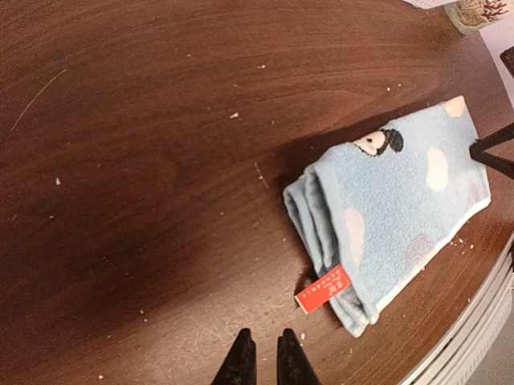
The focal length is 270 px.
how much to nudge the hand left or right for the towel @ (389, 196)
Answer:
right: 9.3 centimeters
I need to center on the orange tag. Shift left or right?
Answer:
right
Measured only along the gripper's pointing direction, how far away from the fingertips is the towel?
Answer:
roughly 11.1 centimeters
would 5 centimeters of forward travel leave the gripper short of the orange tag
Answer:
yes
